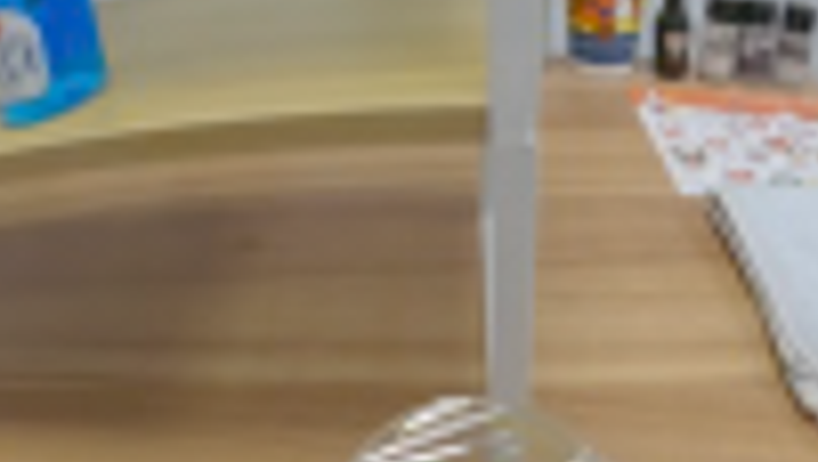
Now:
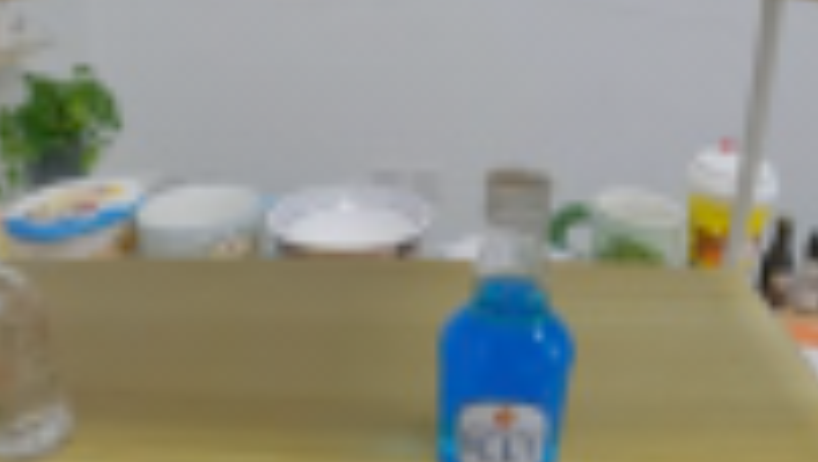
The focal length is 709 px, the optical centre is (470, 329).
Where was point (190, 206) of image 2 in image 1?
hidden
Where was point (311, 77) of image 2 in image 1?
out of view
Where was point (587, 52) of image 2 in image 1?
out of view
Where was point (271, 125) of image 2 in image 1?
out of view
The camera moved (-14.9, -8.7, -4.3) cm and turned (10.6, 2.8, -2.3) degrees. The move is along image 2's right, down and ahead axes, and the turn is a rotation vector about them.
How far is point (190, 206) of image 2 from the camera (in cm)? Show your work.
Match in image 1: hidden, so can't triangulate
Estimated depth ~ 62.4 cm
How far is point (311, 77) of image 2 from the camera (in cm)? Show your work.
Match in image 1: out of view, so can't triangulate
Estimated depth ~ 188.0 cm
